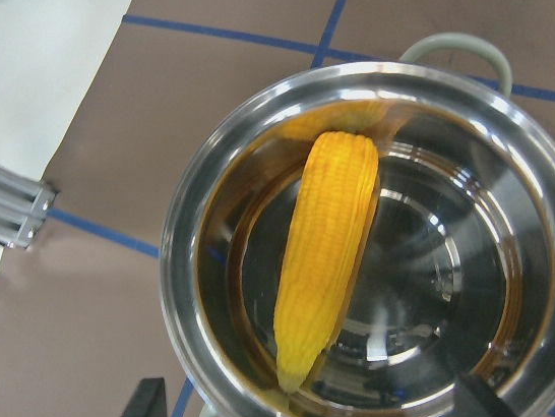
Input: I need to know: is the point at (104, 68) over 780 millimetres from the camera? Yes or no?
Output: No.
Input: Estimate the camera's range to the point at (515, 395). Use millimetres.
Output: 236 millimetres.
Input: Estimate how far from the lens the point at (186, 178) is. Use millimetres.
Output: Somewhere near 307 millimetres.
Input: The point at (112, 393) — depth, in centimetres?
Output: 40.4 centimetres or so.
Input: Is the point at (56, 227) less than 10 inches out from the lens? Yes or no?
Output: No.
